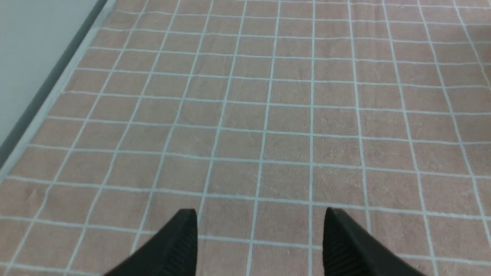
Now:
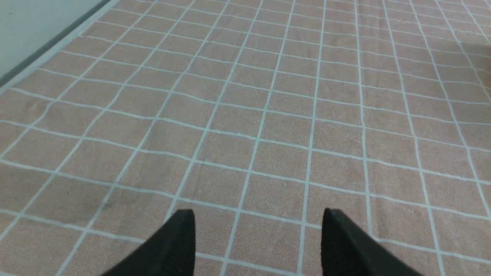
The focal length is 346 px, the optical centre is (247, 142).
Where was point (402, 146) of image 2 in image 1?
[404, 186]
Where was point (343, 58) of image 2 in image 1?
[338, 74]
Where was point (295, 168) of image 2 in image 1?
[296, 232]
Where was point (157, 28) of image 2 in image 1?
[140, 67]
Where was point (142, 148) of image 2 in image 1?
[143, 231]
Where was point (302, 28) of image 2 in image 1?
[292, 37]
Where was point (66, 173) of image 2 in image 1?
[76, 275]
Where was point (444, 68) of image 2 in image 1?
[447, 67]
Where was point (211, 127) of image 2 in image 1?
[208, 192]
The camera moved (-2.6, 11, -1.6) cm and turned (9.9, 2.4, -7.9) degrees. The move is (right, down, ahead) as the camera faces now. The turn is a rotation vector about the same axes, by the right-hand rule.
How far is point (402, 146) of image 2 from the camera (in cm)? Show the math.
Same point in image 1: (404, 186)
Lens distortion: small
Corrected for the turn = (404, 186) rotated by (-9.9, -2.4, 7.9) degrees = (381, 268)
Parallax in y = 268 - 146 = 122 px
Pixels from centre = 268 - 142 = 126 px
Depth = (focal length × move down - pixels from centre × move ahead) / parallax = (346 × 11 - 126 × (-1.6)) / 122 = (3806 - (-201.6)) / 122 = 4007.6 / 122 = 32.8 cm
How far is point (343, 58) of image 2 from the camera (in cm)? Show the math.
Same point in image 1: (338, 74)
Lens distortion: small
Corrected for the turn = (338, 74) rotated by (-9.9, -2.4, 7.9) degrees = (326, 147)
Parallax in y = 147 - 58 = 89 px
Pixels from centre = 147 - 142 = 5 px
Depth = (focal length × move down - pixels from centre × move ahead) / parallax = (346 × 11 - 5 × (-1.6)) / 89 = (3806 - (-8)) / 89 = 3814 / 89 = 42.9 cm
